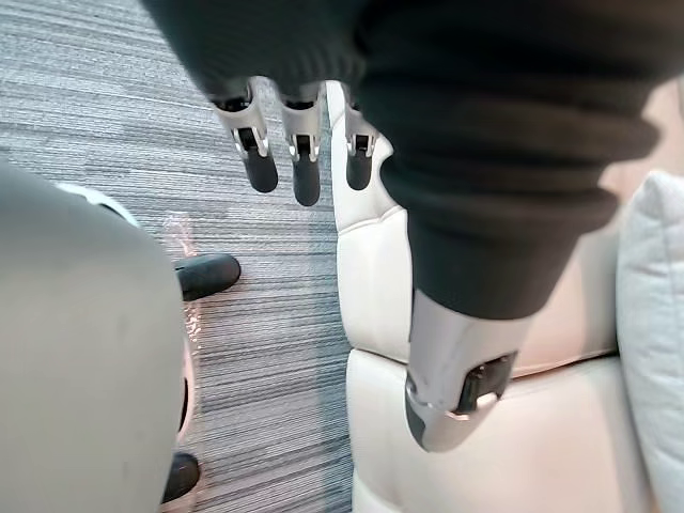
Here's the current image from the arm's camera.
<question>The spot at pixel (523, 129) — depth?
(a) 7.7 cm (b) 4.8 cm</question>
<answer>b</answer>
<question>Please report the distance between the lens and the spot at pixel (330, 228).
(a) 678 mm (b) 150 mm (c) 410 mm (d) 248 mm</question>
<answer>a</answer>
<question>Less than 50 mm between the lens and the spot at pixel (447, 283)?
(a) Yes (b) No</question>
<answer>b</answer>
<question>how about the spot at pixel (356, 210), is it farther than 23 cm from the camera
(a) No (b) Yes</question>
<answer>b</answer>
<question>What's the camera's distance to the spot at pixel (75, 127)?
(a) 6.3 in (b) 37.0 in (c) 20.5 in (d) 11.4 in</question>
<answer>c</answer>
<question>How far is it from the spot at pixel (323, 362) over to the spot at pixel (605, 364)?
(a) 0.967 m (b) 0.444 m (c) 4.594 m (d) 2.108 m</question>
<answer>b</answer>
